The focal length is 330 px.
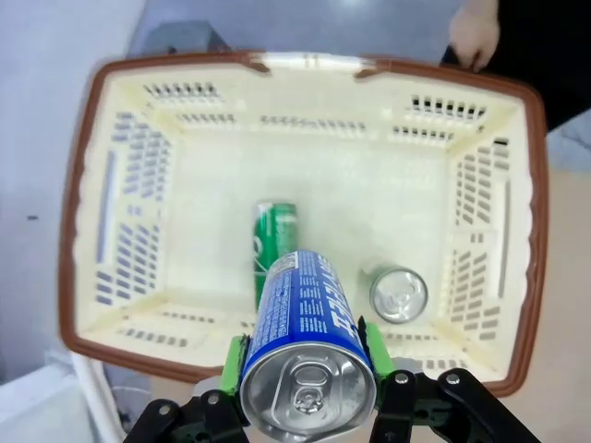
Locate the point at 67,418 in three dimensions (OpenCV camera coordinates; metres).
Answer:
(-1.090, 0.912, 1.146)

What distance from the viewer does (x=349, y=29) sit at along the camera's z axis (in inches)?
52.50

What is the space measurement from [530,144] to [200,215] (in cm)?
37.8

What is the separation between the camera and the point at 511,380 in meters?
0.20

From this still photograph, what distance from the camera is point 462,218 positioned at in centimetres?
35.4

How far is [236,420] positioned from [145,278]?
0.33 meters

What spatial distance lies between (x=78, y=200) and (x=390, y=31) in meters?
1.52

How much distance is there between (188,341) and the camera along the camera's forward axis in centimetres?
28.2

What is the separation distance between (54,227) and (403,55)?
187.8 centimetres

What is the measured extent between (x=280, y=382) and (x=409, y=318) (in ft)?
0.67

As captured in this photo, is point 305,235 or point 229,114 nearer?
point 229,114

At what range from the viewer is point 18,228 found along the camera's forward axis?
4.684 feet

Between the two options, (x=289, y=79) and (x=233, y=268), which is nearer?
(x=289, y=79)

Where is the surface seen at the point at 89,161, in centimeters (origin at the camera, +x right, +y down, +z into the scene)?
(-17.5, -5.5, 24.3)

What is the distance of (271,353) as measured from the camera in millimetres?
99

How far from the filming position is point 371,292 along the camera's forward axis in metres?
0.29

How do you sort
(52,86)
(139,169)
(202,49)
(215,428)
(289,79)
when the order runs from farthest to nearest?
(52,86) > (202,49) > (139,169) > (289,79) > (215,428)

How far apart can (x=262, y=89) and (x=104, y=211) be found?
0.604 feet

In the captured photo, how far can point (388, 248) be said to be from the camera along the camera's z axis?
407 mm

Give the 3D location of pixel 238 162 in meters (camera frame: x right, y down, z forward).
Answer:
(-0.074, -0.084, 0.424)

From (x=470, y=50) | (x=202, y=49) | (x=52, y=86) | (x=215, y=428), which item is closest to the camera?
(x=215, y=428)

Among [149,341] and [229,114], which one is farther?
[229,114]

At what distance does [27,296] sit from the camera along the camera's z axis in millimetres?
1428
